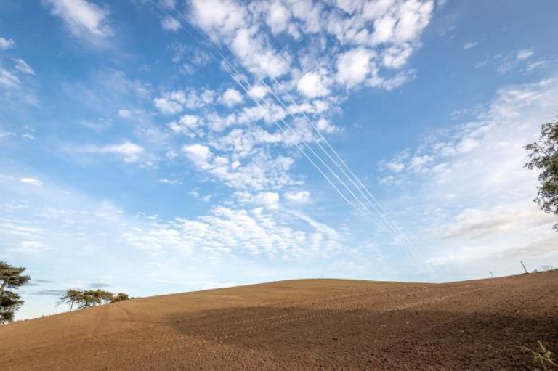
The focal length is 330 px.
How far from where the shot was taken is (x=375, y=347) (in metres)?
14.1

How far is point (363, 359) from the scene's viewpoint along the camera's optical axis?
41.4 ft

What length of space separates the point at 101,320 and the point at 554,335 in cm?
3318

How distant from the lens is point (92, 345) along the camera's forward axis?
1992cm

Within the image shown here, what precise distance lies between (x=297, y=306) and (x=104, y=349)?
15.7m

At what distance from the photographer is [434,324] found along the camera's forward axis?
55.1ft

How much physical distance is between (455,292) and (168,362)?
83.9 feet

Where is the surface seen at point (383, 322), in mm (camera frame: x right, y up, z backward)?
(5930, -7757, -18922)

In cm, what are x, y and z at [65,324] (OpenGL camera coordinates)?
(-1918, -1254, -3012)

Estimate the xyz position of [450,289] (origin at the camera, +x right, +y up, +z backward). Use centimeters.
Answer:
(1750, -1058, -3412)

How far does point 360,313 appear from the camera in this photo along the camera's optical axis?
74.9 feet

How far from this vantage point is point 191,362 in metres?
14.5

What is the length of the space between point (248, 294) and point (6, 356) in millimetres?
30817

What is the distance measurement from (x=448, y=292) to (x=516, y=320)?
1713cm

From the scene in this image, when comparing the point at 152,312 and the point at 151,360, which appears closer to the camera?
the point at 151,360

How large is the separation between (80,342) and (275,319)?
12.6 m

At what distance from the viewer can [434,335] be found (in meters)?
14.7

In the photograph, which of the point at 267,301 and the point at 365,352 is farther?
the point at 267,301

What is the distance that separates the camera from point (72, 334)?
24422 mm

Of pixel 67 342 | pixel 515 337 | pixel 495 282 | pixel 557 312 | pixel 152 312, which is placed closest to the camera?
pixel 515 337

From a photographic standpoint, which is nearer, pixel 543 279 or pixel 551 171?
pixel 551 171

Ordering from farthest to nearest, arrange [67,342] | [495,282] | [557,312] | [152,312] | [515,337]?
1. [495,282]
2. [152,312]
3. [67,342]
4. [557,312]
5. [515,337]

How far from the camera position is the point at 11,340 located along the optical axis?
2566 centimetres
